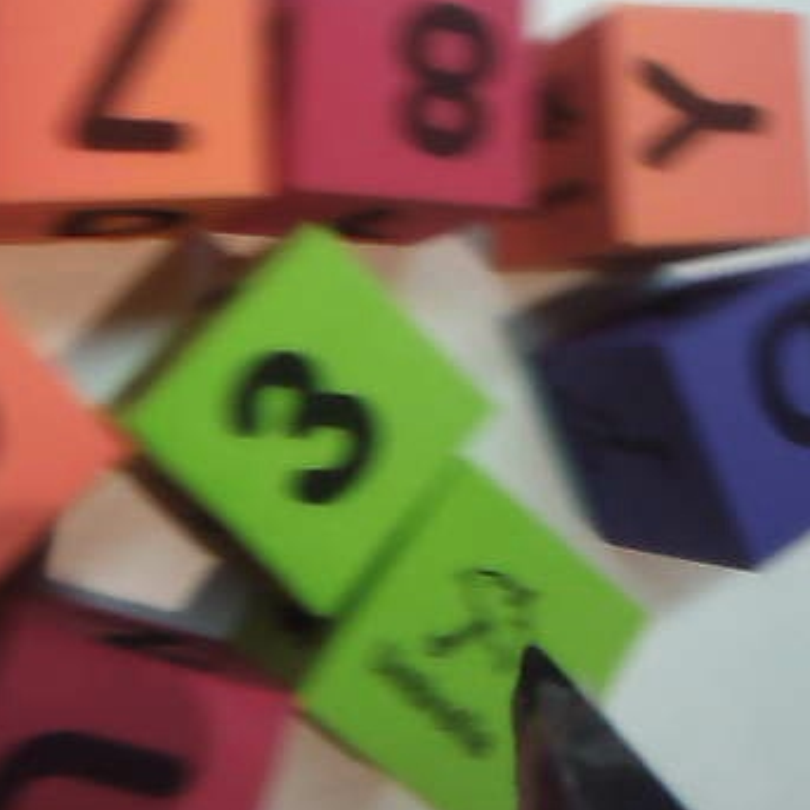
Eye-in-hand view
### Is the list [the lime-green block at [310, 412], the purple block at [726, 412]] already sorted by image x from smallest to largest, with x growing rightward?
Yes.

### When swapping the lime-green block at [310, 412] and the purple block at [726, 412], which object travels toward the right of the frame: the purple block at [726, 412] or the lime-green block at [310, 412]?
The lime-green block.

